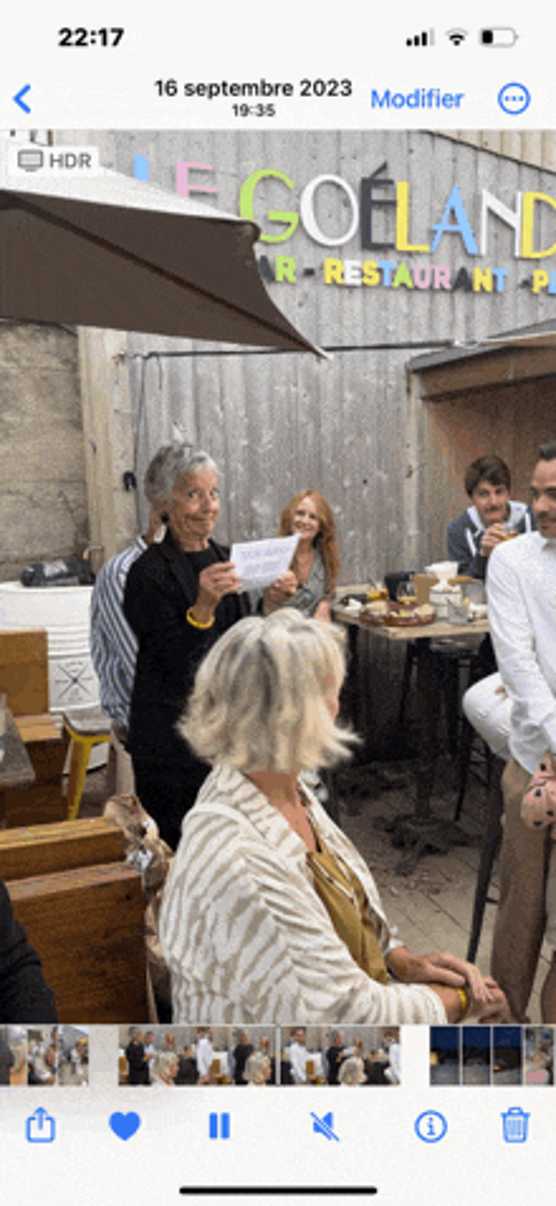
Is the striped cardigan @ column 269, row 924's width bigger than 0.57 ft? Yes or no?
=> Yes
Give me the depth of the striped cardigan @ column 269, row 924. Answer in a sentence.
=> Relative to the camera, the striped cardigan @ column 269, row 924 sits at a depth of 4 ft.
